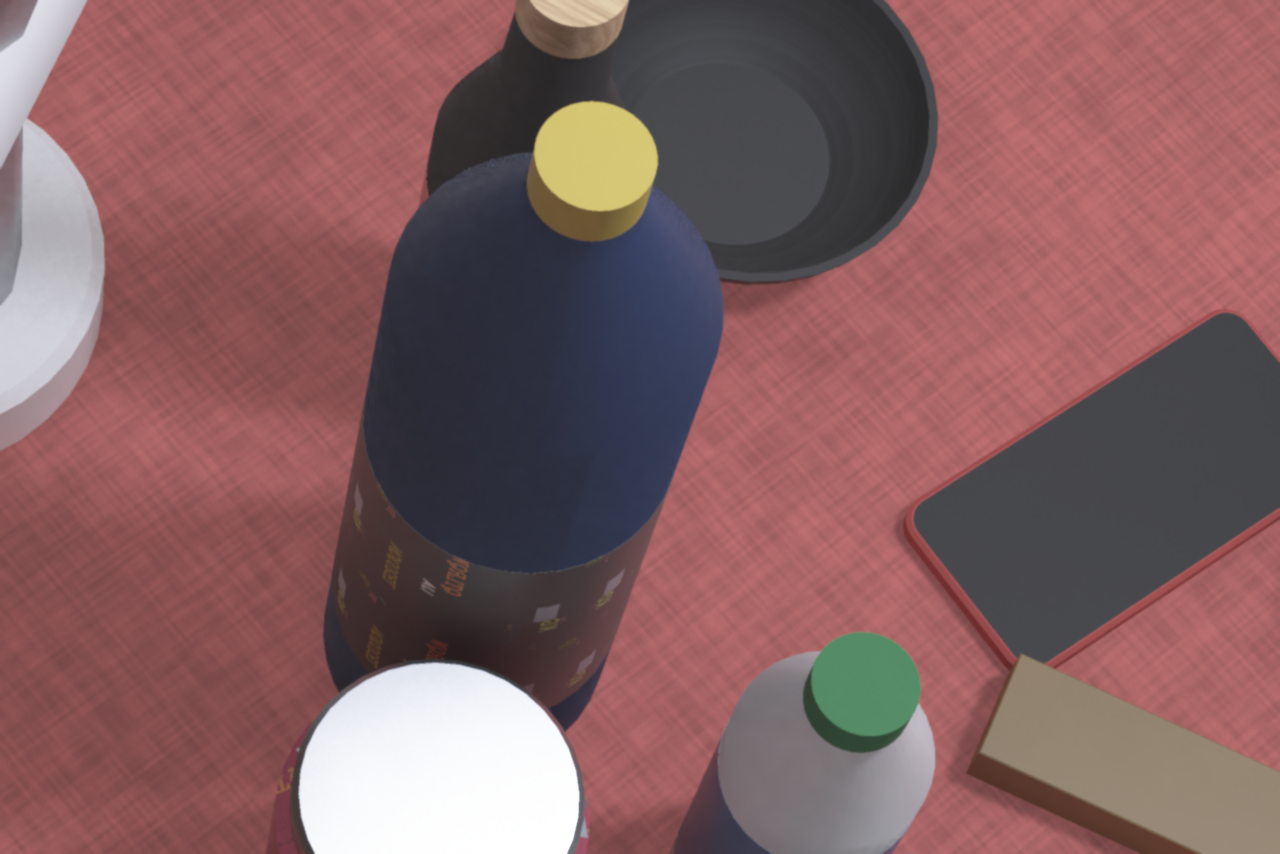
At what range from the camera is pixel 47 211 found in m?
1.261

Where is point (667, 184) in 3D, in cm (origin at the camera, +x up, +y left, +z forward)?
(8.0, -0.9, 133.2)

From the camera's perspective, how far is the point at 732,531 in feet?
4.222

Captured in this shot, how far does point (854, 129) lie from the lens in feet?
4.410

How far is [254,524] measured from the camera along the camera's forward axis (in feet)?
4.149

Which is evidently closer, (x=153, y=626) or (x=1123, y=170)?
(x=153, y=626)

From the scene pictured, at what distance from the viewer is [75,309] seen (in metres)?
1.248

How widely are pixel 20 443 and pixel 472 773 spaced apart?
0.231 m

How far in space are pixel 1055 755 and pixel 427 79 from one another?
307 millimetres

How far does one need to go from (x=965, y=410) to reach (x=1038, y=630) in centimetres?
8.2

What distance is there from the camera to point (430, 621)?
1145 millimetres

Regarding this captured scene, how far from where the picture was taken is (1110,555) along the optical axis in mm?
1293

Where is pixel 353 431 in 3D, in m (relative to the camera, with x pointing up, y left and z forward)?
(-0.001, 0.091, 1.283)

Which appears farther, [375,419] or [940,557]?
[940,557]

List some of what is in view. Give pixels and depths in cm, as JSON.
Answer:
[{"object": "bowl", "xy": [781, 125], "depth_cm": 134.7}]

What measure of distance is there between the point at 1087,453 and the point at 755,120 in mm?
158

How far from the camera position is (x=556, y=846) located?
1106 millimetres

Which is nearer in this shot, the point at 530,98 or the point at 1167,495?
the point at 530,98
